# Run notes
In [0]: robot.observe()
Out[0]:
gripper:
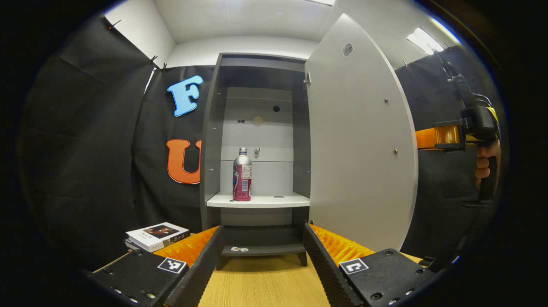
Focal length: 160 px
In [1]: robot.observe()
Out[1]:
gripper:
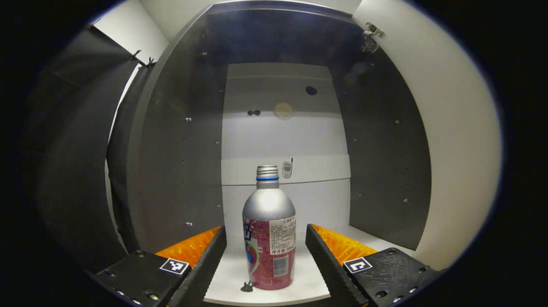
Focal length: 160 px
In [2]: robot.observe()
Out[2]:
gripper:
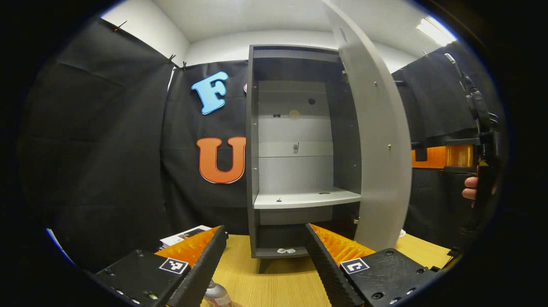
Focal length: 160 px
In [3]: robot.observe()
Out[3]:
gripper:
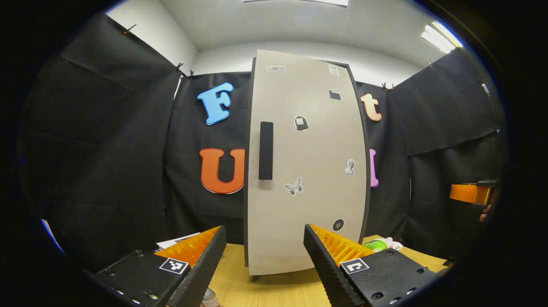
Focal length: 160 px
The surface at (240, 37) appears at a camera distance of 1.60m.
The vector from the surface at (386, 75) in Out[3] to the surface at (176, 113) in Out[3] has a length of 2.29m.
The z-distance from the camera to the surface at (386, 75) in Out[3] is 1.43m.
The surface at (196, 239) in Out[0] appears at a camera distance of 0.11m.
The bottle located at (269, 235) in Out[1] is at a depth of 0.14m.
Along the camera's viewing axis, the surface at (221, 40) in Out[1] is 0.32m out.
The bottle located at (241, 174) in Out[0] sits 0.50m from the camera.
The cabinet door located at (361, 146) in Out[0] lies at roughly 0.28m from the camera.
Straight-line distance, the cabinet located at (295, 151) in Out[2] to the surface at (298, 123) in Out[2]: 0.15m.
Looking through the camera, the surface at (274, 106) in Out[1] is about 0.44m away.
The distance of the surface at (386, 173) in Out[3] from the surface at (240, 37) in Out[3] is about 2.42m.
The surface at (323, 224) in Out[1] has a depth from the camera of 0.40m.
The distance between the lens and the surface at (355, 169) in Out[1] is 0.39m.
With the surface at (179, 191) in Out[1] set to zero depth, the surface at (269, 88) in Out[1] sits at 0.27m.
